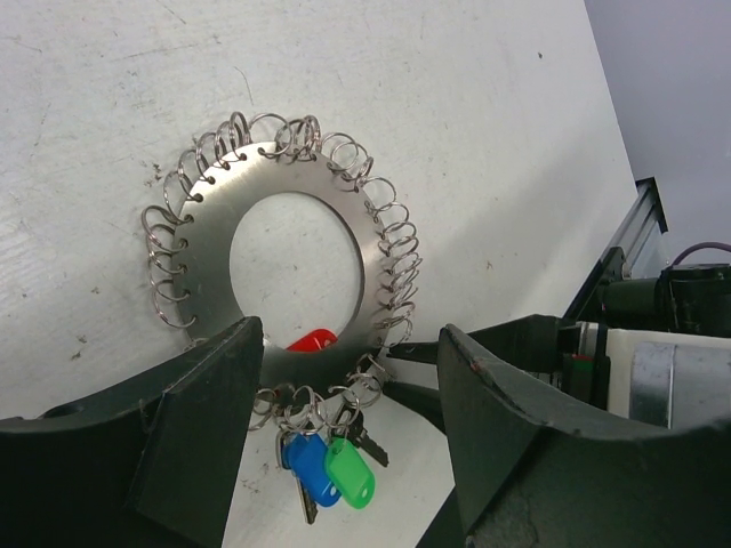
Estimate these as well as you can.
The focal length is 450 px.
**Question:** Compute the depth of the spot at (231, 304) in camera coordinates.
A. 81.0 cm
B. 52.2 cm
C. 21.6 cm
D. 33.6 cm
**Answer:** C. 21.6 cm

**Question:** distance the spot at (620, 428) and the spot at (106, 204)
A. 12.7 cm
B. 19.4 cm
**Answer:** B. 19.4 cm

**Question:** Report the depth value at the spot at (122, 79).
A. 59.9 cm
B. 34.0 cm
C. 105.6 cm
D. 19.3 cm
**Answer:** D. 19.3 cm

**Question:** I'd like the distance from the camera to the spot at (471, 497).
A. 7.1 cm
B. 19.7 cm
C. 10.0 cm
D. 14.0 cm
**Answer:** C. 10.0 cm

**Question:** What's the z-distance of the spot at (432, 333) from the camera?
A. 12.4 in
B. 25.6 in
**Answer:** A. 12.4 in

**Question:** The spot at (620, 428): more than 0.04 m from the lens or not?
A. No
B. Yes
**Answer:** B. Yes

